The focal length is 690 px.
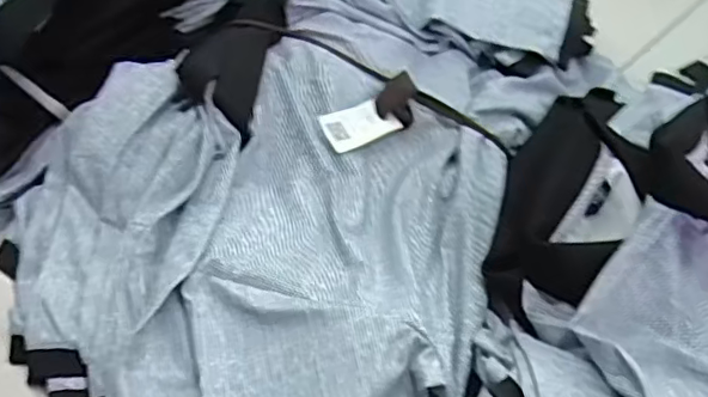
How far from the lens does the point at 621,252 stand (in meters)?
0.54

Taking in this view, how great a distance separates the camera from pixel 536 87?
0.78 m

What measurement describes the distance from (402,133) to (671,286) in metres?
0.28

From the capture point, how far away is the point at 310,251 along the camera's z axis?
0.58 meters

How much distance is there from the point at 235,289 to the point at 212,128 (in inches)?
6.57

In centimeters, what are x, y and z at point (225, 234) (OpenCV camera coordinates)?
(-10.9, 3.1, 58.8)

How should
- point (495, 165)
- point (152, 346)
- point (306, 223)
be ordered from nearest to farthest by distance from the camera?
point (152, 346) → point (306, 223) → point (495, 165)

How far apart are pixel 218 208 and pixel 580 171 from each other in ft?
1.02

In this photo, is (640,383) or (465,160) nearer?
(640,383)

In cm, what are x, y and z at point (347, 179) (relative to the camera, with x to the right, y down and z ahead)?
(-0.6, -1.7, 63.0)

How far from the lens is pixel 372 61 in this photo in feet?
2.40

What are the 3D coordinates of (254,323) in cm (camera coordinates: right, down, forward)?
(-7.8, 9.7, 53.7)

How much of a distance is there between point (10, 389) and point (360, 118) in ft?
1.26

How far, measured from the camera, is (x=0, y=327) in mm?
610

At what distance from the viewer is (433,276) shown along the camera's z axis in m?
0.58

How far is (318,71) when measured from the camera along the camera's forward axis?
2.271 ft

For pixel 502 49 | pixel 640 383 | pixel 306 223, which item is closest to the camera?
pixel 640 383

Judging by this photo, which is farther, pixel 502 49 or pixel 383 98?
pixel 502 49

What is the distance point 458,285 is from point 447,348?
0.06m

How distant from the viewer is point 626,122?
65.7 cm

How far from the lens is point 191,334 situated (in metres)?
0.54

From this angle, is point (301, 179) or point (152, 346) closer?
point (152, 346)

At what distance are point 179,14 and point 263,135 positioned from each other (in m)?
0.23
